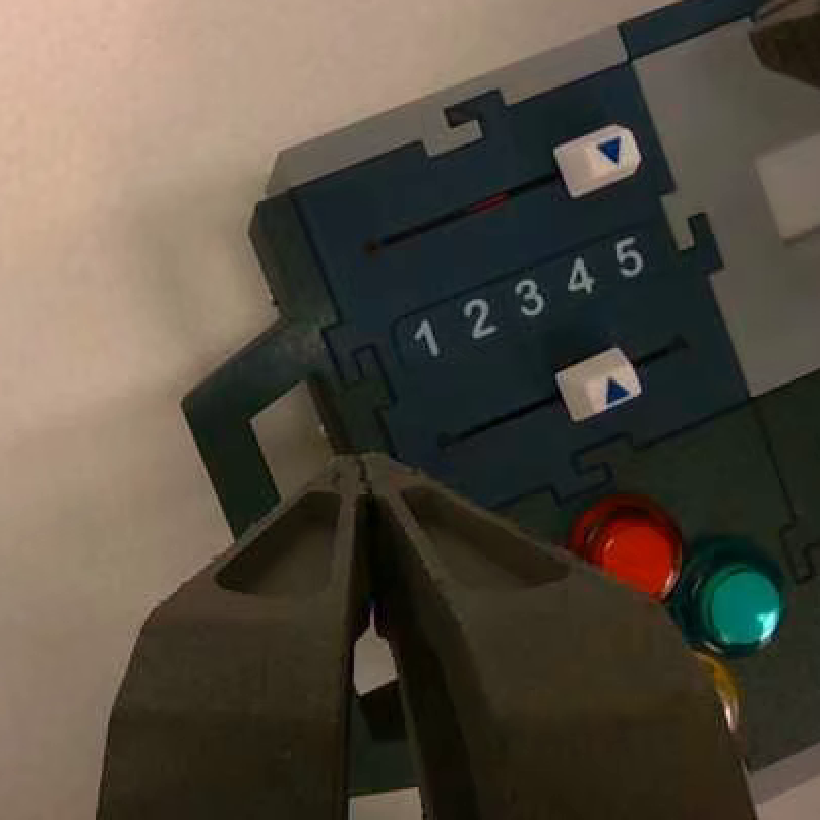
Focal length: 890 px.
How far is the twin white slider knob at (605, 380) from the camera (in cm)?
22.5
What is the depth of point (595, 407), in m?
0.225
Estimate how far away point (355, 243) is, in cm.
23.2
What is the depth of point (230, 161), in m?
0.315
